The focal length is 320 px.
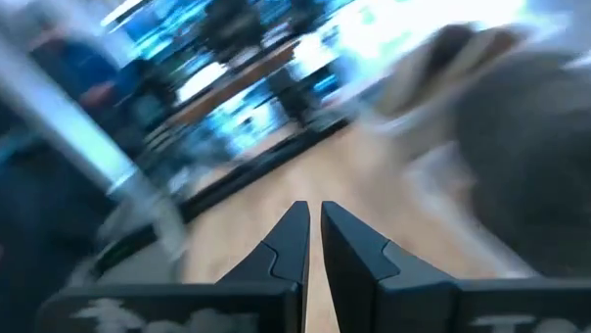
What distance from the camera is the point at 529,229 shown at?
23.8cm

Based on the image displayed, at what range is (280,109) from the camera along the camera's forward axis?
68.1cm

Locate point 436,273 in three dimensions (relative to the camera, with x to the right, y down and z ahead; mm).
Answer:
(27, 20, 61)

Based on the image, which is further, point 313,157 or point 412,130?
point 313,157

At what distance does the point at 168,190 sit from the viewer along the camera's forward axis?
29.31 inches

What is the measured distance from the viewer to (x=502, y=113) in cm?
26.3

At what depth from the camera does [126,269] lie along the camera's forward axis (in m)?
0.737

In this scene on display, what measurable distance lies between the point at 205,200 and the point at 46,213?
32.8 cm

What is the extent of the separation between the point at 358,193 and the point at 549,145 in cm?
32.9

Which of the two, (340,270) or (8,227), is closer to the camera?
(340,270)

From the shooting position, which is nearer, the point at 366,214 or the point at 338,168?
the point at 366,214

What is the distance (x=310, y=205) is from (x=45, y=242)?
21.61 inches

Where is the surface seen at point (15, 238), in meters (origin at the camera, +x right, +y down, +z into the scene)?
(-0.534, 0.137, 0.592)

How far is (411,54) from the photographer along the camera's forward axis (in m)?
0.406

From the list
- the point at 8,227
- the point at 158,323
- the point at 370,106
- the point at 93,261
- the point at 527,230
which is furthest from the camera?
the point at 93,261

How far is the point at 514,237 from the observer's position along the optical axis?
9.70 inches

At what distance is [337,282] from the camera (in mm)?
87

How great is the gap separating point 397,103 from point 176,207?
0.554 m

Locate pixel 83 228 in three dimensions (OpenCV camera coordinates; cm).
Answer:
(-49.3, 14.5, 72.7)

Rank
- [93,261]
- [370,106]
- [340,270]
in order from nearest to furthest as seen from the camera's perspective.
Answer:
[340,270]
[370,106]
[93,261]

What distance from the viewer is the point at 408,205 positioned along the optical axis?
0.471 m

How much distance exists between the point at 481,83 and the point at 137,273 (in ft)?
2.426
